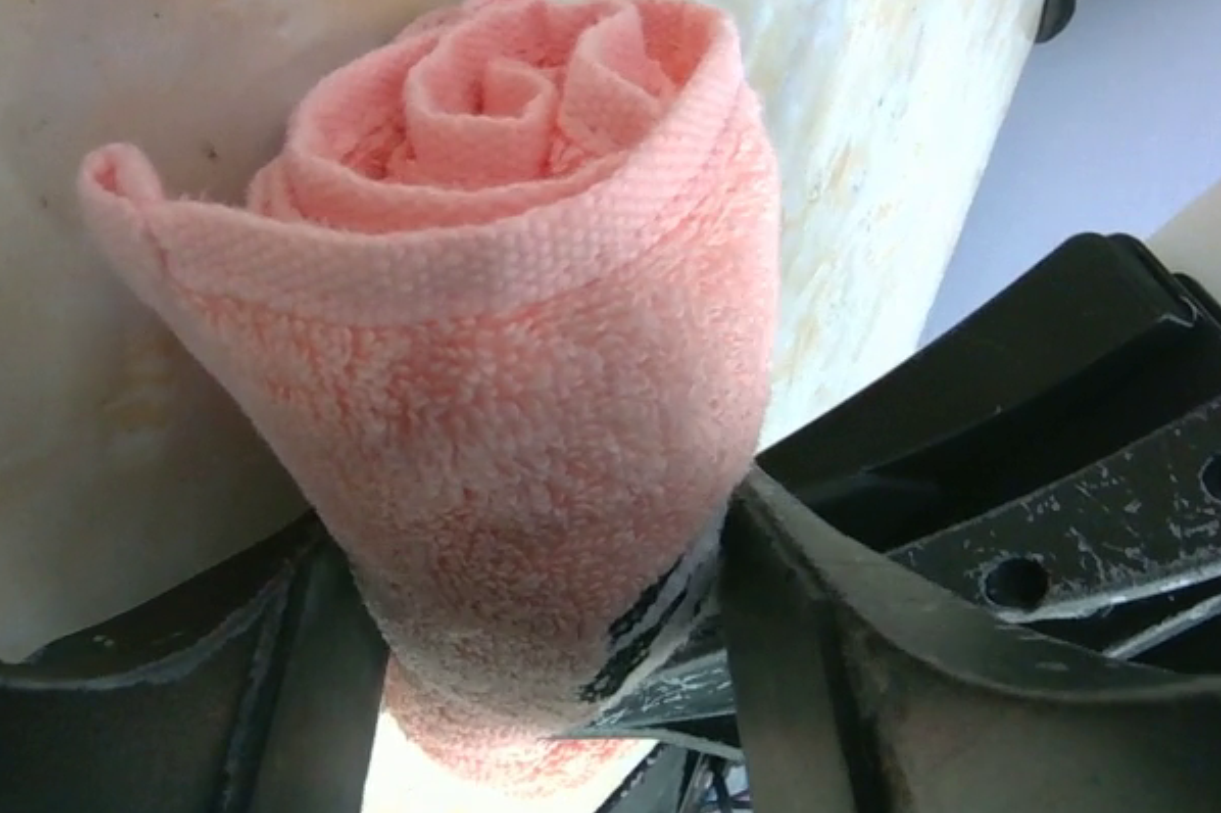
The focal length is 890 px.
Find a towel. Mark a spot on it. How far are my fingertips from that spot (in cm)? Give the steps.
Where the fingertips would meet: pixel (551, 478), depth ~ 14.9 cm
Towel: pixel (474, 301), depth ~ 7.3 cm
Forward = object depth - fingertip depth = 7.3 - 14.9 = -7.6 cm
Right of the fingertips ~ -0.6 cm
Down from the fingertips ~ -2.4 cm
Distance = sqrt(forward**2 + right**2 + down**2) = sqrt((-7.6)**2 + (-0.6)**2 + (-2.4)**2) = 8.0 cm
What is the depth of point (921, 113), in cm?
40.9
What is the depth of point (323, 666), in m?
0.096
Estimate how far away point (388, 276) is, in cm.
7.1
